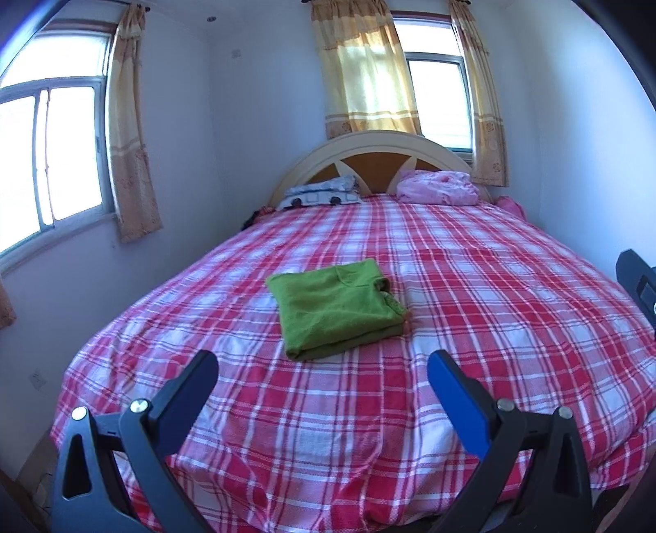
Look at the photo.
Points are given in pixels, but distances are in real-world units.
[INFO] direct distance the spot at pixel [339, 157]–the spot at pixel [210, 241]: 1.30 m
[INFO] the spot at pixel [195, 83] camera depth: 1.55 m
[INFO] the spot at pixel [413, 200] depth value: 1.50 m
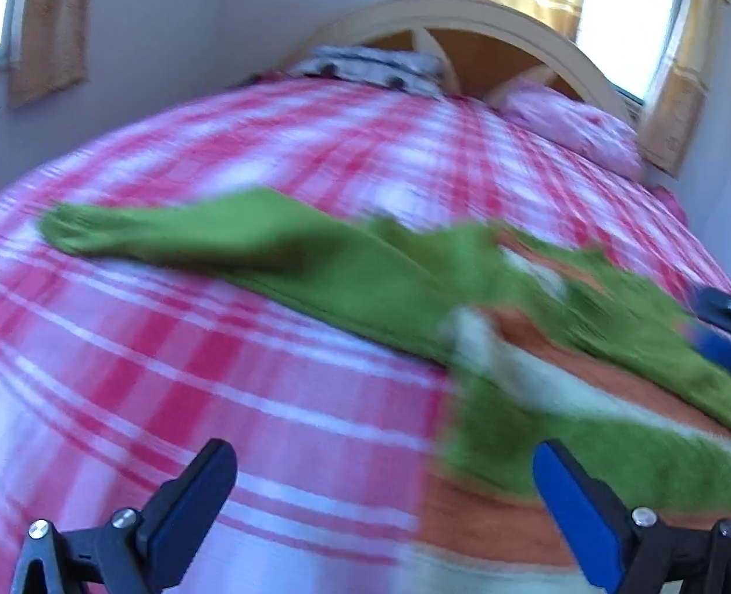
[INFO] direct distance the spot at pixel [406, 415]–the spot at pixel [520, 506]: 0.07 m
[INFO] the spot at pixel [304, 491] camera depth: 0.12 m
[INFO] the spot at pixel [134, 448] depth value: 0.12 m
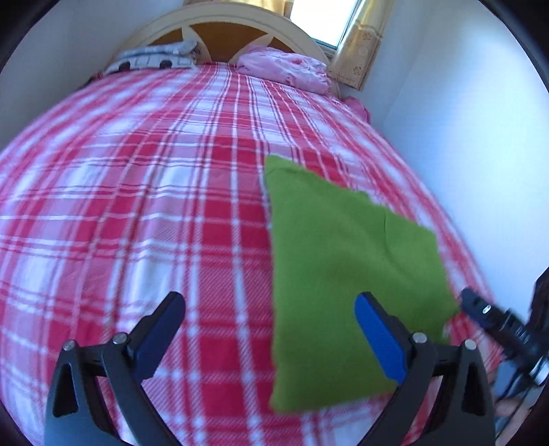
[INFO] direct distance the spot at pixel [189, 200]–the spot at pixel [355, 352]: 0.26 m
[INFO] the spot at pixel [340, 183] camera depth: 0.39 m
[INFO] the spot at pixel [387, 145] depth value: 0.74 m
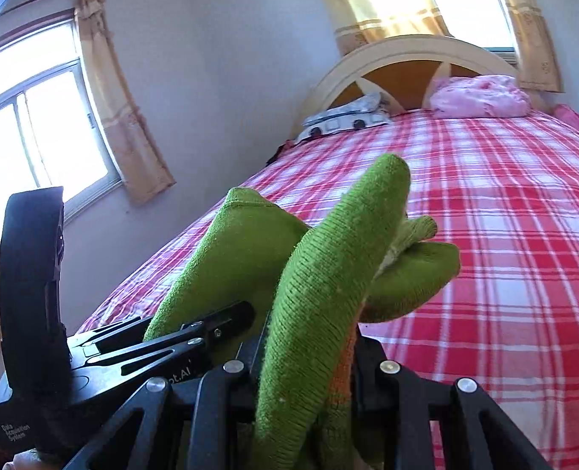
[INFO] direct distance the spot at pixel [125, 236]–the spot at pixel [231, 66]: 1.67 m
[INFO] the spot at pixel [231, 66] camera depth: 1.94 m
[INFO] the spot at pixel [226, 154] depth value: 2.03 m
